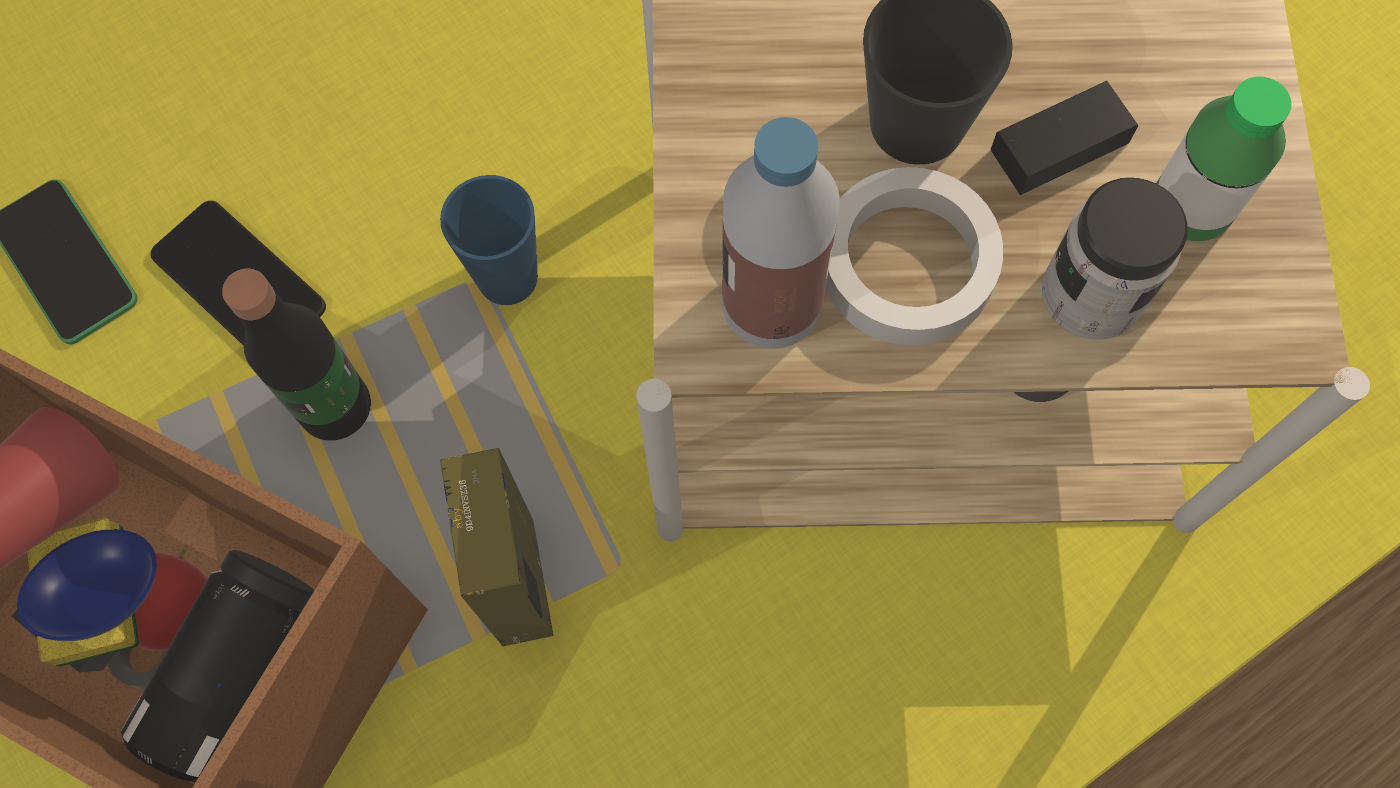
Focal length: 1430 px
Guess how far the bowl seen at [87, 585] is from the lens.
Close to 0.955 m.
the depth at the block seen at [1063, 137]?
Somewhere near 0.853 m.
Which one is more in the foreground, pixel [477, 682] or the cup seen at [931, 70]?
The closer one is the cup seen at [931, 70].
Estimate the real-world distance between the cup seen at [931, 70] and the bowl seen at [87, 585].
roughly 0.645 m
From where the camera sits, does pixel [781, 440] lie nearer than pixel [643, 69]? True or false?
True
